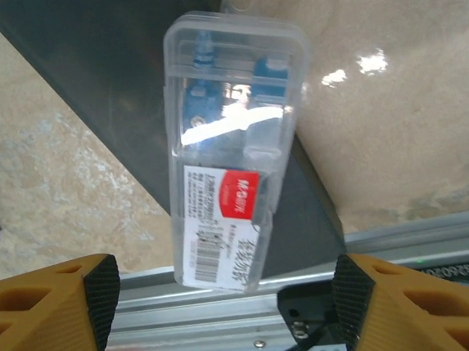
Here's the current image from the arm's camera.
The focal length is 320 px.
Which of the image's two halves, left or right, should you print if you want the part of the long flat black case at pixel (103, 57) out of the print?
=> right
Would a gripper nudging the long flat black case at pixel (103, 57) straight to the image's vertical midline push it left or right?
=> right
